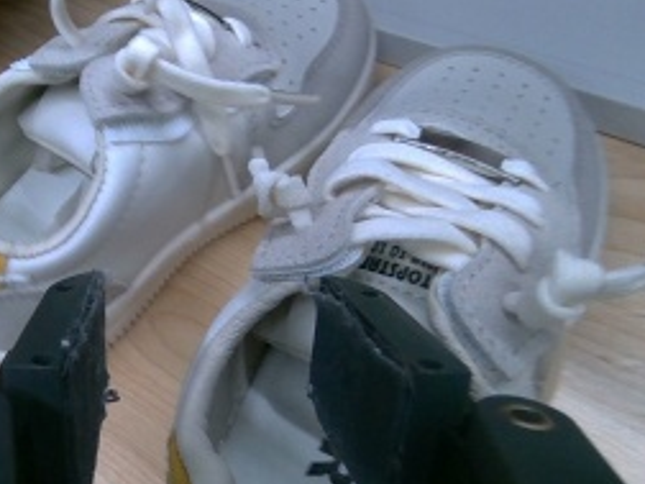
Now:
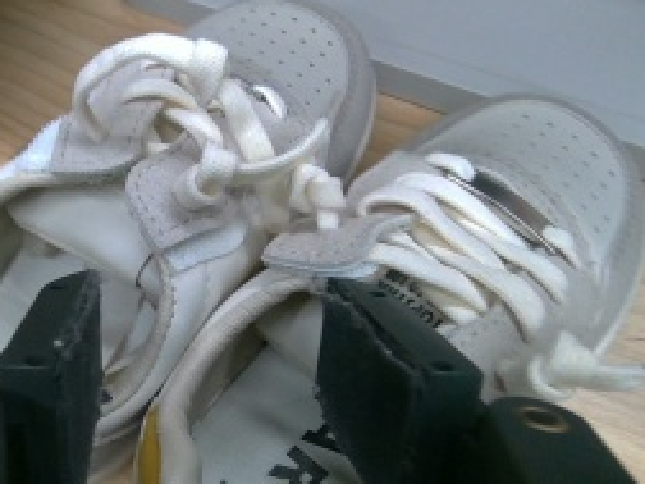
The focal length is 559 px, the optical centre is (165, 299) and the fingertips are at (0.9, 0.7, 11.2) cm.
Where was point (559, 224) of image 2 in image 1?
[513, 155]
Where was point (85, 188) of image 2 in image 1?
[67, 90]
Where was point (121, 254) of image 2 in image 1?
[84, 144]
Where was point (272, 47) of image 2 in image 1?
[266, 1]
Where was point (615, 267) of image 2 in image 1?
[579, 184]
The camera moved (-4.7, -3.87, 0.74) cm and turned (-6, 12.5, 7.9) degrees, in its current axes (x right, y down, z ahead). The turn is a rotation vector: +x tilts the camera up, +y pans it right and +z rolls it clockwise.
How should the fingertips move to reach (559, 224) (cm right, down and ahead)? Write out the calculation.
Same point in image 1: (513, 155)
Lens distortion: small
Without the rotation = (513, 155) rotated by (6, -12.5, -7.9) degrees = (346, 72)
Disparity in x = 346 - 559 = -213 px
Pixels from centre = 346 - 165 = 181 px
Depth = (focal length · move right - pixels from centre · move ahead) / disparity = (559 · (-4.7) - 181 · 0.74) / (-213) = (-2627.3 - 133.94) / (-213) = -2761.24 / (-213) = 13.0 cm
Right of the camera = (x - centre x) · depth / focal length = (559 - 165) · 13.0 / 559 = 9.2 cm
Down from the camera = (y - centre y) · depth / focal length = (224 - 299) · 13.0 / 559 = -1.7 cm
Offset = (right, down, depth) - fingertips = (9.2, -1.7, 13.0) - (0.9, 0.7, 11.2) = (8.3, -2.4, 1.8) cm
Between the fingers? no
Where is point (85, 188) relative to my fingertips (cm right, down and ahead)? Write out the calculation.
Same point in image 1: (67, 90)
Lens distortion: small
Without the rotation = (67, 90) rotated by (6, -12.5, -7.9) degrees = (-110, 28)
Disparity in x = -110 - 85 = -195 px
Pixels from centre = -110 - 165 = -275 px
Depth = (focal length · move right - pixels from centre · move ahead) / disparity = (559 · (-4.7) - (-275) · 0.74) / (-195) = (-2627.3 - (-203.5)) / (-195) = -2423.8 / (-195) = 12.4 cm
Right of the camera = (x - centre x) · depth / focal length = (85 - 165) · 12.4 / 559 = -1.8 cm
Down from the camera = (y - centre y) · depth / focal length = (188 - 299) · 12.4 / 559 = -2.5 cm
Offset = (right, down, depth) - fingertips = (-1.8, -2.5, 12.4) - (0.9, 0.7, 11.2) = (-2.7, -3.2, 1.2) cm
Between the fingers? no
